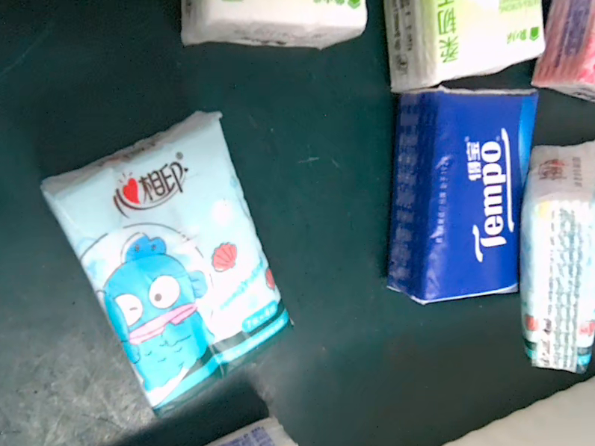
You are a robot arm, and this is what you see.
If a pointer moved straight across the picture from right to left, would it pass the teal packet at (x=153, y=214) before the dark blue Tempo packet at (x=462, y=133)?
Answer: no
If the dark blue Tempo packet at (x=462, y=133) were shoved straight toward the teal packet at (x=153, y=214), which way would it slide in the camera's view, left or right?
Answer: left
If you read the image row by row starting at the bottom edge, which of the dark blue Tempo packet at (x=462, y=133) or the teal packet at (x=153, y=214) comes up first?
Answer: the teal packet
